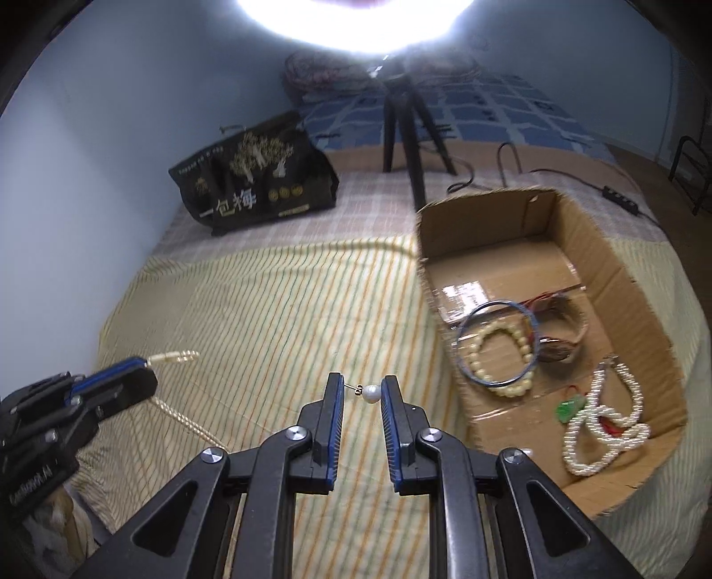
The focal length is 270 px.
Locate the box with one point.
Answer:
(623,276)

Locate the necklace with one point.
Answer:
(178, 412)

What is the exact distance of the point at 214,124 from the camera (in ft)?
1.85

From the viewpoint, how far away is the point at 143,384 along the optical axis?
10.6 cm

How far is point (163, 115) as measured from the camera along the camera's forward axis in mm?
398

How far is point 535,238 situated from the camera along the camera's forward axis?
0.809 feet

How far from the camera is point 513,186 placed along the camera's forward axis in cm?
31.0

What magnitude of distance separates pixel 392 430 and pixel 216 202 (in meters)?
0.41

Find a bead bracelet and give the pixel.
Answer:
(503, 356)

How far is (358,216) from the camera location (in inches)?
13.37

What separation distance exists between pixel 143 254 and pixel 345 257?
0.48 metres

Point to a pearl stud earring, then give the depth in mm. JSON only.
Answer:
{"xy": [370, 392], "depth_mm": 127}

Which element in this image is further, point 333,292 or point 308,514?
point 333,292

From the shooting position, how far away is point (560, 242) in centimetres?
22.7

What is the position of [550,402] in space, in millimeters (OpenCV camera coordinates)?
(148, 72, 165)

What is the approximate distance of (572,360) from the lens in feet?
0.58

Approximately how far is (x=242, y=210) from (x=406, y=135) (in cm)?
25.7

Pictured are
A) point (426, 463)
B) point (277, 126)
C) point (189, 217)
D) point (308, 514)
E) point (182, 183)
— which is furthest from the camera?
point (189, 217)

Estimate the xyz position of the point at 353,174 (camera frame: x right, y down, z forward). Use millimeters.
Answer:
(-7, -218, 406)

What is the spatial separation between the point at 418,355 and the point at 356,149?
0.42 m

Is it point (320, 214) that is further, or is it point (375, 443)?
point (320, 214)
